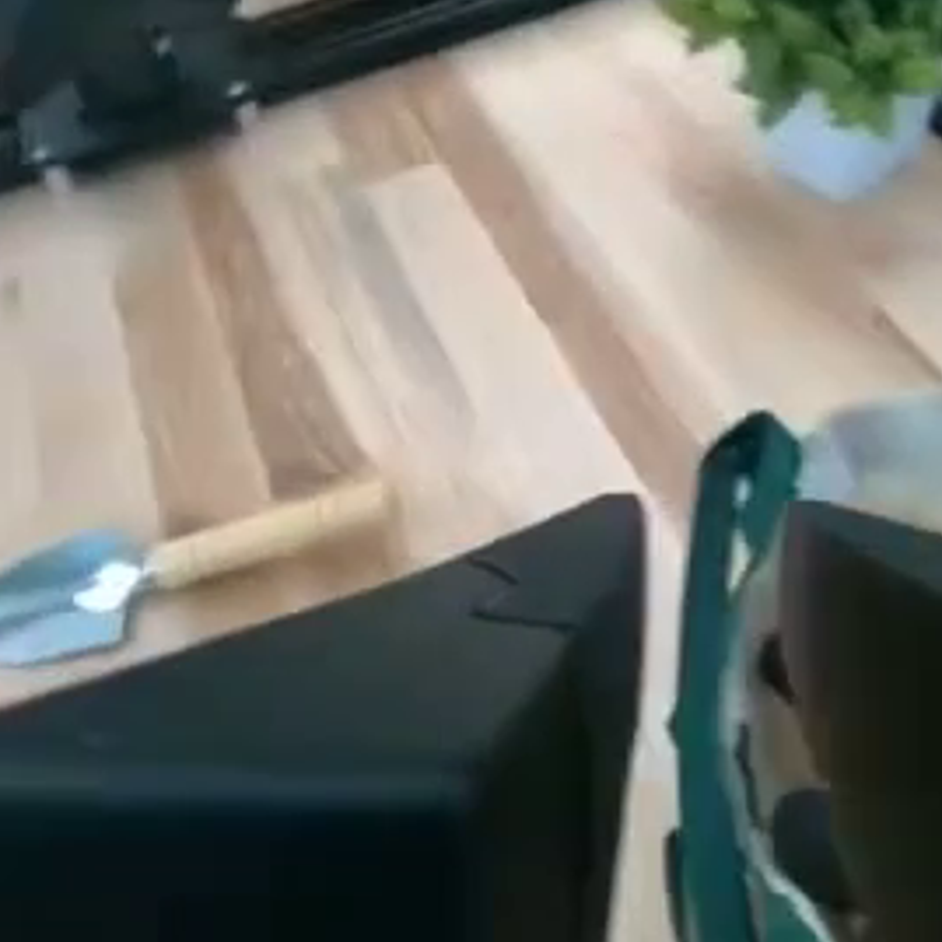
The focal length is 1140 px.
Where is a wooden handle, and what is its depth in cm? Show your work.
Location: (299, 523)
Endpoints: (152, 573), (385, 496)
Apparent size = √((385 − 152)² + (573 − 496)²) = 245 px
Real size ≈ 8.9 cm
Depth = focal length × real size ÷ apparent size = 1140 × 8.9 ÷ 245 = 41.4 cm
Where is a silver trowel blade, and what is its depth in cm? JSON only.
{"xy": [50, 611], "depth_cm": 41.8}
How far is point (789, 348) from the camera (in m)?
0.48
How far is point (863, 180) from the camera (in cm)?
54.0
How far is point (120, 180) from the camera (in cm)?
61.7
